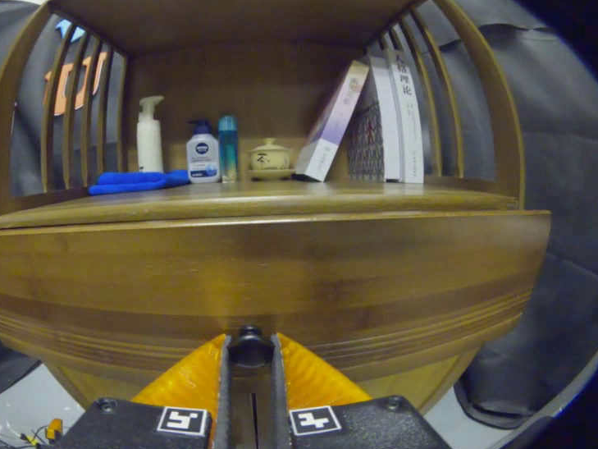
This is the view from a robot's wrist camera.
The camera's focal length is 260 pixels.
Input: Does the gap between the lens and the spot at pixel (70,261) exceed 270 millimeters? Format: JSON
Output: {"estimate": false}
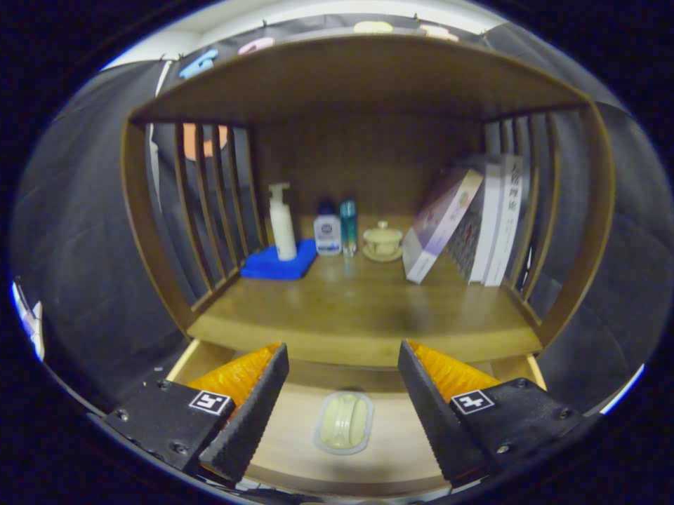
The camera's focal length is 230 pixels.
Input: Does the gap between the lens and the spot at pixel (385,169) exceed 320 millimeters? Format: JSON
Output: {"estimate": true}
